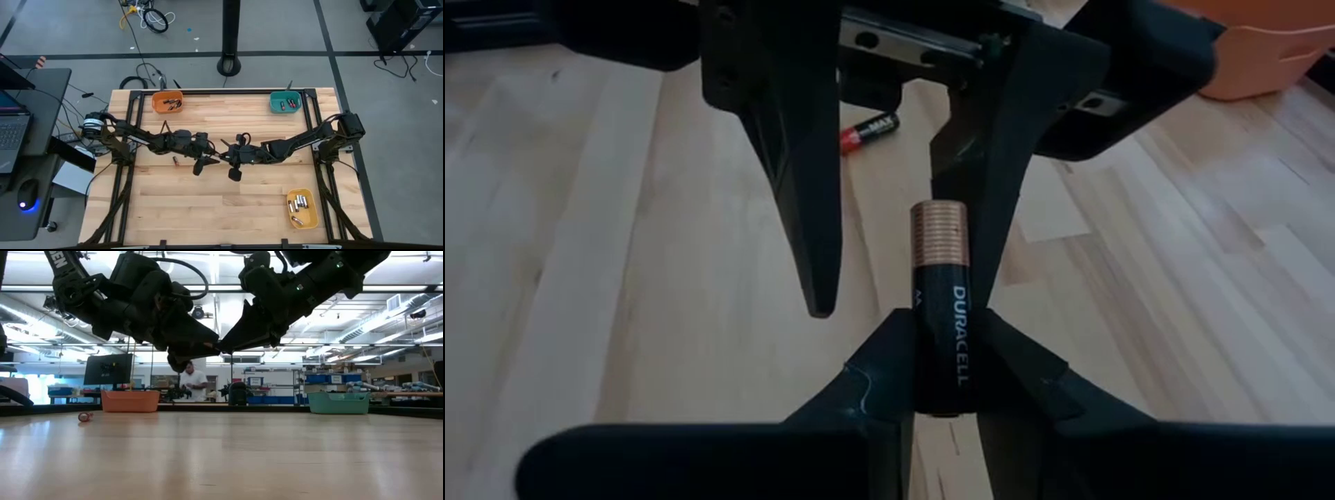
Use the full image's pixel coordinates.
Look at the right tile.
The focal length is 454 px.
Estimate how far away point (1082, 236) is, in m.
0.269
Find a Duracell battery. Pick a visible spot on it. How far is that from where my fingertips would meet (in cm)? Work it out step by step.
Where the fingertips would meet: at (938, 329), depth ≈ 10.9 cm
Duracell battery: at (941, 312), depth ≈ 9.8 cm
Forward = object depth − fingertip depth = 9.8 − 10.9 = -1.1 cm
Right of the fingertips ≈ 0.0 cm
Down from the fingertips ≈ -0.6 cm
Straight-line distance = √(forward² + right² + down²) = √((-1.1)² + 0.0² + (-0.6)²) = 1.3 cm
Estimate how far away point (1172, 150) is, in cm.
31.5
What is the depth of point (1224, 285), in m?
0.248
